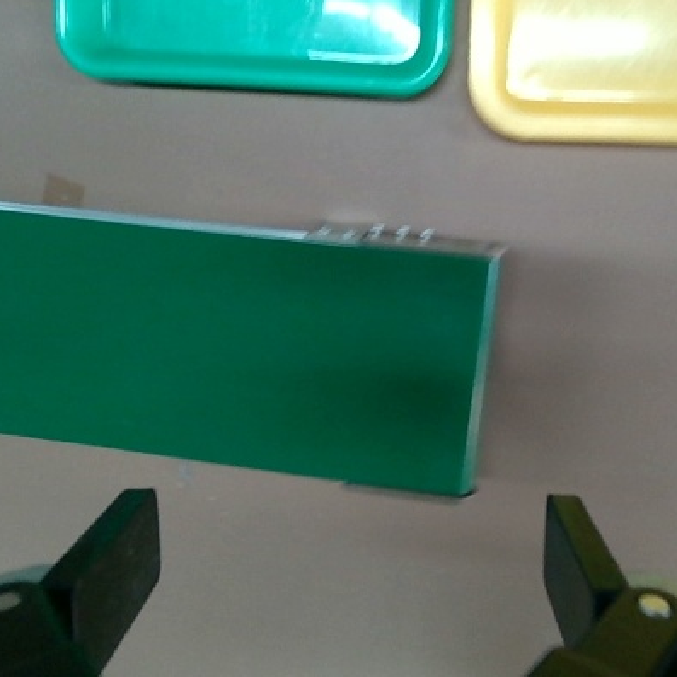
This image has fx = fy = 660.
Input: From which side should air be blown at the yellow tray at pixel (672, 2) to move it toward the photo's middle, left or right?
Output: Right
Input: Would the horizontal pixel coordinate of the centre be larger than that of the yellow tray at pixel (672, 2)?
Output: No
